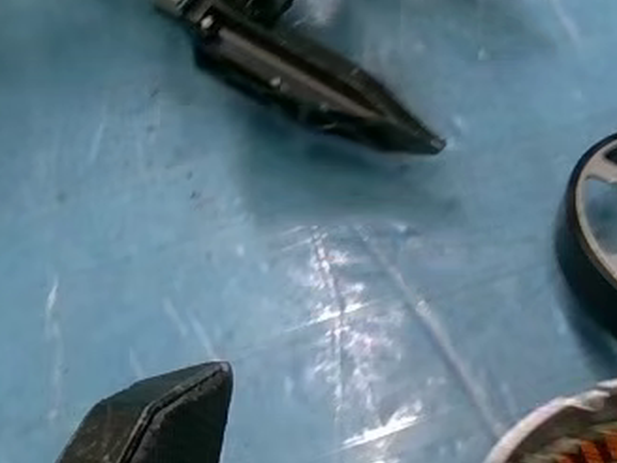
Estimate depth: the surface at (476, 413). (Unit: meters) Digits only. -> 0.197
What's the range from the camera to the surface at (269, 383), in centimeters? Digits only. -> 21.4
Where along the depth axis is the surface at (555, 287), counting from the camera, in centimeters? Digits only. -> 21.0
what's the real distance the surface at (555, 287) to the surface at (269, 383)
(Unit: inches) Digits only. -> 3.5
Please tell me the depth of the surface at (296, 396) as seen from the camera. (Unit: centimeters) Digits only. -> 21.0
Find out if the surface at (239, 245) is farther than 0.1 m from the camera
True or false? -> True
